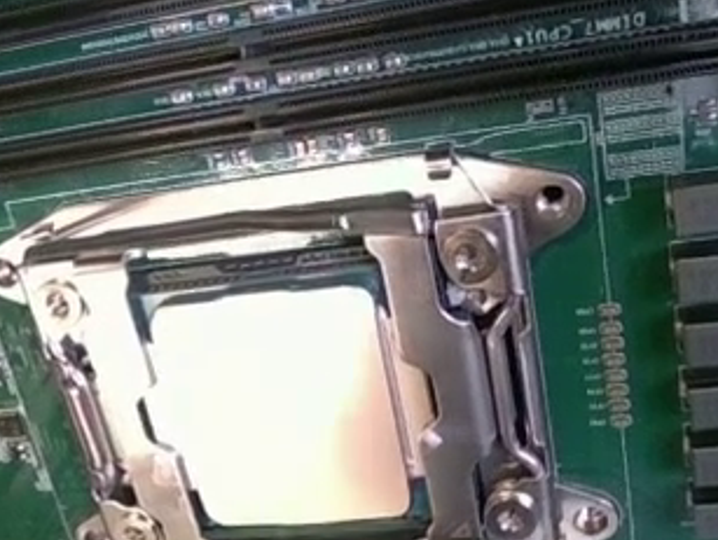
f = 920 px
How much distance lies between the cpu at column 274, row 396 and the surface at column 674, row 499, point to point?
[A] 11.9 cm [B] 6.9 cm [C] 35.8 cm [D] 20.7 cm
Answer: [B]
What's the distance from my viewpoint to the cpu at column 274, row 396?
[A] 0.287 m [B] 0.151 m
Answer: [B]
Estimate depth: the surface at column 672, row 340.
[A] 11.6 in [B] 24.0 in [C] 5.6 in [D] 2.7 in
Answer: [C]
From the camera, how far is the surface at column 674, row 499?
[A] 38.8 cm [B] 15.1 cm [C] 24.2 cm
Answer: [B]
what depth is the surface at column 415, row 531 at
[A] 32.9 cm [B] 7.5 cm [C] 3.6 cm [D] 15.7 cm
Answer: [D]
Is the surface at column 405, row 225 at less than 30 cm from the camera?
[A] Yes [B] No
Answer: [A]
